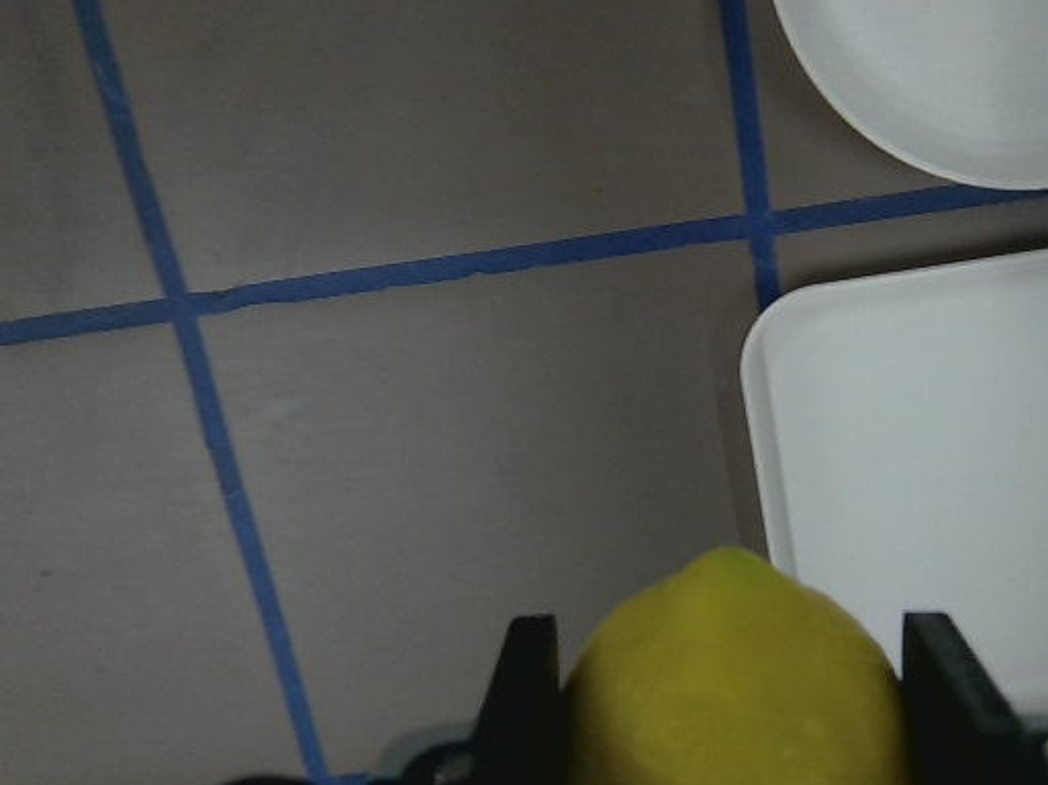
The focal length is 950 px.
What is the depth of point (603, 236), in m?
0.379
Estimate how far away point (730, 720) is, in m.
0.130
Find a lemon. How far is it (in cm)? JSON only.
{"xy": [728, 689], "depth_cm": 13.3}
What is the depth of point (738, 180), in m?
0.374
